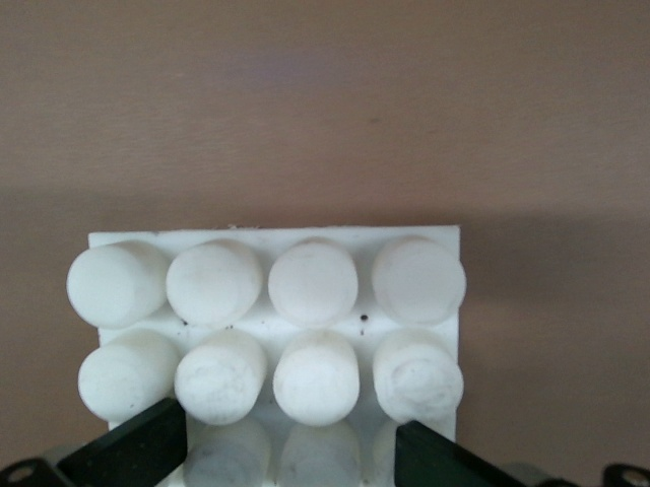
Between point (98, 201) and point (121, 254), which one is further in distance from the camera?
point (98, 201)

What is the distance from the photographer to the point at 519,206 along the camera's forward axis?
131 millimetres

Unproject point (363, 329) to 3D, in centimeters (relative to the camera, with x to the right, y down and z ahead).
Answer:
(1.1, 2.7, 12.7)

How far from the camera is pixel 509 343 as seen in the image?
0.446ft

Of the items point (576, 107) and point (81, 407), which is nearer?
point (576, 107)

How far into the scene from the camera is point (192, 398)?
11.9 cm

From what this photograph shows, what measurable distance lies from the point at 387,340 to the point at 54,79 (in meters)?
0.143

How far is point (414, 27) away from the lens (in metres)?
0.126

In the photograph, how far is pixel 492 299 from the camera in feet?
0.442

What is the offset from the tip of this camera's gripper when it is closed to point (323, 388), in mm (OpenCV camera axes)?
(10, -18, -48)

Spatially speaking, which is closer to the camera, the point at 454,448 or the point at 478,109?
the point at 454,448

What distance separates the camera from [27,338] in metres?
0.144

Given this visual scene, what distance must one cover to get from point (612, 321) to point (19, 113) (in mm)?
217

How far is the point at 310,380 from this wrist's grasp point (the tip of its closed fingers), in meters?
0.052

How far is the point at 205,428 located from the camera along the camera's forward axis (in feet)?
0.427

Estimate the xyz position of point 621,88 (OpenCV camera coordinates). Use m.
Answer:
(0.094, -0.050, 0.125)

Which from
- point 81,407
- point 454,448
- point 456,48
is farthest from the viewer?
point 81,407

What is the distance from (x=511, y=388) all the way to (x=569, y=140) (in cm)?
8.7

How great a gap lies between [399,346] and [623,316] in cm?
8.1

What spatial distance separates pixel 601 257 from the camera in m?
0.131

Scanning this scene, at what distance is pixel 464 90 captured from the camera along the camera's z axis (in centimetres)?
12.7

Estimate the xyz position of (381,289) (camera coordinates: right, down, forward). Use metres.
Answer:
(0.016, 0.013, 0.115)

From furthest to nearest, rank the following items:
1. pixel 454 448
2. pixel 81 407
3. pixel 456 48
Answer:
pixel 81 407 → pixel 456 48 → pixel 454 448

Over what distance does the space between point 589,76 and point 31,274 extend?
0.667 feet

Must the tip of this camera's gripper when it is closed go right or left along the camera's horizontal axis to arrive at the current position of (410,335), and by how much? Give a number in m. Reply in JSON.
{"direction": "right", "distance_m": 0.037}
